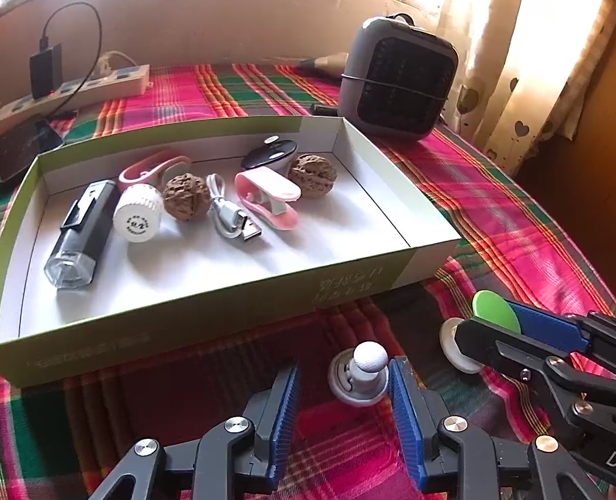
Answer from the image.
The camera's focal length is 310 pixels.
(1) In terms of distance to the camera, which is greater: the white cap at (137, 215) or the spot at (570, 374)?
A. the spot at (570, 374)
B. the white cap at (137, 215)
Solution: B
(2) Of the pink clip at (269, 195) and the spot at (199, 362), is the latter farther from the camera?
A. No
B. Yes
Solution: A
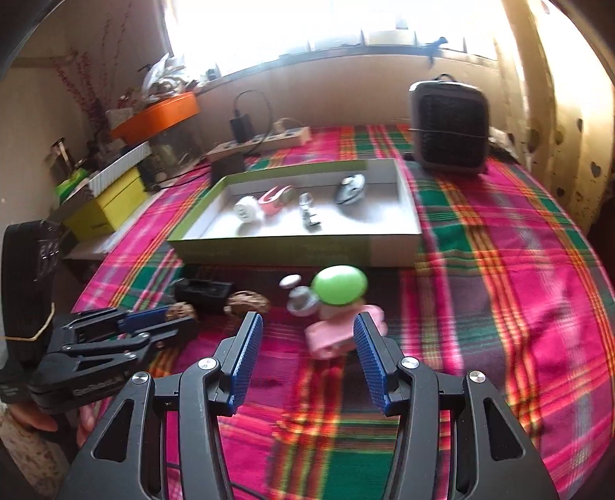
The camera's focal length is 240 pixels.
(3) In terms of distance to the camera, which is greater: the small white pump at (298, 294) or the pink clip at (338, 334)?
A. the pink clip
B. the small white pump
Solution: B
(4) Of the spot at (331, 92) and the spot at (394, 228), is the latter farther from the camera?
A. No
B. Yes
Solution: A
